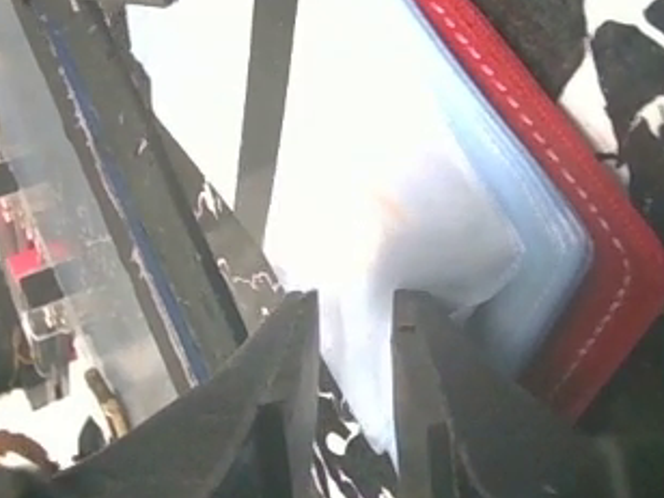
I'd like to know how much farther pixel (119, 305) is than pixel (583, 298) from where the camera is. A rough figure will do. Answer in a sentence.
Depth difference is 39 centimeters.

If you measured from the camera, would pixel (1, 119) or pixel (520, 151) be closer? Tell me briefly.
Pixel (520, 151), I think.

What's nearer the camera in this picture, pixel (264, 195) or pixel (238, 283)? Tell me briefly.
Pixel (264, 195), by the look of it.

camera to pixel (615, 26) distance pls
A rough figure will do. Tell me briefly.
Around 10 centimeters.

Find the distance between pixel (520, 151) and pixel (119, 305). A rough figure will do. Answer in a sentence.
The distance is about 42 centimeters.

